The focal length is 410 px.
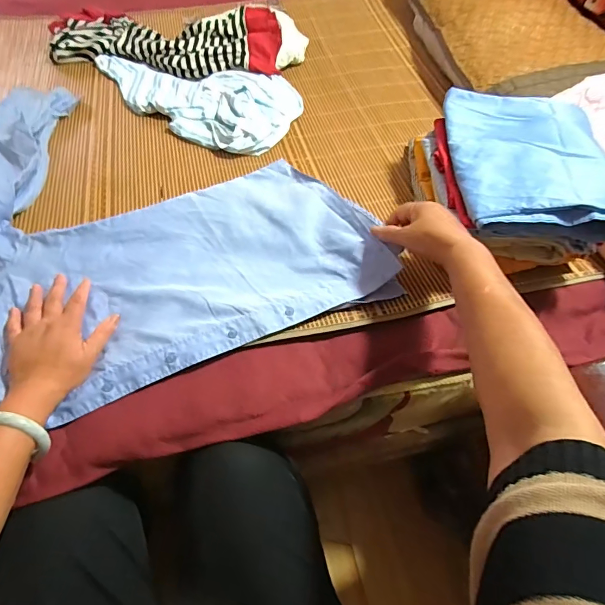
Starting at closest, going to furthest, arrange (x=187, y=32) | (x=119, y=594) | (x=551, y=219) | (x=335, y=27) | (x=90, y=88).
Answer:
(x=119, y=594) → (x=551, y=219) → (x=90, y=88) → (x=187, y=32) → (x=335, y=27)

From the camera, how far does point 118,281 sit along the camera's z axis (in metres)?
0.53

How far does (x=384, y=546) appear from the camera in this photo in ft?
2.62

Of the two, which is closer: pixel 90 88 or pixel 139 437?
pixel 139 437

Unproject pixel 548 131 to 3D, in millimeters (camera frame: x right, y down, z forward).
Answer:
(339, -240, 601)

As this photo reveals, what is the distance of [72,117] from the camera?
72.0 cm

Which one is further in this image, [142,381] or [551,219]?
[551,219]

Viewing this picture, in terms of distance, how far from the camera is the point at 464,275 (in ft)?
1.41

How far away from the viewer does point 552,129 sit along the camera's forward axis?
59.9 cm

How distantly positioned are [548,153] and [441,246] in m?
0.24

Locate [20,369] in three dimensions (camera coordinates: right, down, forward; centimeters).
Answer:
(-32.0, 7.6, 43.0)

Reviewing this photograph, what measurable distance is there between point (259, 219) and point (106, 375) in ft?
1.01

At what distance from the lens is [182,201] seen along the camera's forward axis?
60.4 centimetres

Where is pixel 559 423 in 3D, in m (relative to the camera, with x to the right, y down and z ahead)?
(0.172, 0.081, 0.296)

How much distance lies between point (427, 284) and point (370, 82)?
55.3 cm

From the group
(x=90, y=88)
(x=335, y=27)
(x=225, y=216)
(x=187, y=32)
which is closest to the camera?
(x=225, y=216)

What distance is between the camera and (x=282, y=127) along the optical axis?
0.76 metres

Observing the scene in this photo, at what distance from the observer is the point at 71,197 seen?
2.040 ft

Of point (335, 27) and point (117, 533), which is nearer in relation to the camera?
point (117, 533)

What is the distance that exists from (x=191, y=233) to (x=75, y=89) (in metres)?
0.48

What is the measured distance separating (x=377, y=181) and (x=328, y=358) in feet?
1.18

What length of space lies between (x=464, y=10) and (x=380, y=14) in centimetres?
23.5

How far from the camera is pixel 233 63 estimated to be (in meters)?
0.81
